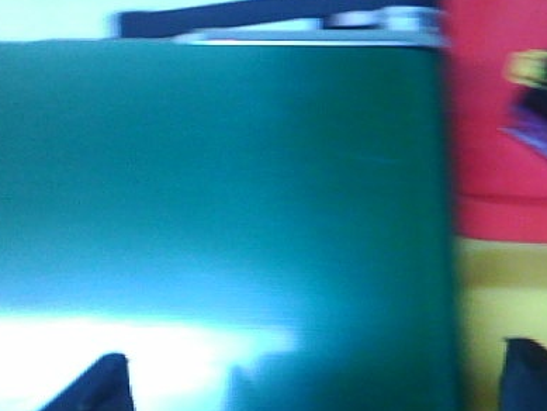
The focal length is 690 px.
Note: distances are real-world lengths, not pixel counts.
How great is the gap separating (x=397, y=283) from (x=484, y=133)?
0.109 meters

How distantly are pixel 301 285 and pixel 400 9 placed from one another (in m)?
0.093

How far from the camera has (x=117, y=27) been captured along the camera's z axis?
9.98 inches

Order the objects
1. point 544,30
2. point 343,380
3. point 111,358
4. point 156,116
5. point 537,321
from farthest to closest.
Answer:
point 544,30 → point 537,321 → point 156,116 → point 343,380 → point 111,358

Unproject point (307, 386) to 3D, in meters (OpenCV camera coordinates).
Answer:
(0.009, 0.051, 0.193)

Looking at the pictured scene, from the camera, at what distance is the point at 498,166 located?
275 millimetres

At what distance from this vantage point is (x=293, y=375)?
19.4cm

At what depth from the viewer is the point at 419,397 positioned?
0.625 feet

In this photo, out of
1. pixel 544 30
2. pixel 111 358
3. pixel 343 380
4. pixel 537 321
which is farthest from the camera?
pixel 544 30

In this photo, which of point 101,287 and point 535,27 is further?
point 535,27

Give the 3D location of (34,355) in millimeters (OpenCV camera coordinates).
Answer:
(-67, 42, 201)

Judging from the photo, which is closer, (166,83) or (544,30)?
(166,83)

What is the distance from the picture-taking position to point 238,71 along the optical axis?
21.7 centimetres

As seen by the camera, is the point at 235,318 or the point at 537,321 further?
the point at 537,321

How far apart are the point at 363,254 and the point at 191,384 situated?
0.201 feet

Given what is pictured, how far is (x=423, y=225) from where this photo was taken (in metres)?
0.202

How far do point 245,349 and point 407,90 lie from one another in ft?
0.302

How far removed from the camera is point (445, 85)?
0.715 ft

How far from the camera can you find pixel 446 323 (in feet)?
0.642

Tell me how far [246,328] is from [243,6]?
0.357 feet

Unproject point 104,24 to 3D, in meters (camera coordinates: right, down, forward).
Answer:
(-0.072, -0.078, 0.305)

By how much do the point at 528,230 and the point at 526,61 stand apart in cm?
6.1

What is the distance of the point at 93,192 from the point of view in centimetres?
21.1
